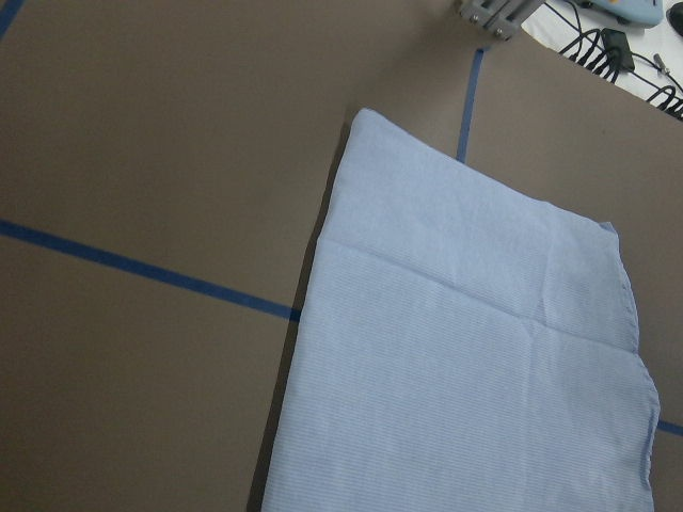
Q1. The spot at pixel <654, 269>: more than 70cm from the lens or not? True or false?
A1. False.

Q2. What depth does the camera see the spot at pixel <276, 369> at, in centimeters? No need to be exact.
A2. 37cm.

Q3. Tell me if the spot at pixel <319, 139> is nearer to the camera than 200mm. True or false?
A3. False.

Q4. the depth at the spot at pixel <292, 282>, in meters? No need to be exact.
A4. 0.39m.

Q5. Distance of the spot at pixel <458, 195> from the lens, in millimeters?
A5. 474mm.

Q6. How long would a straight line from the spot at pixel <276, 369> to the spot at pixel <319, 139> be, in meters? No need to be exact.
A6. 0.20m.

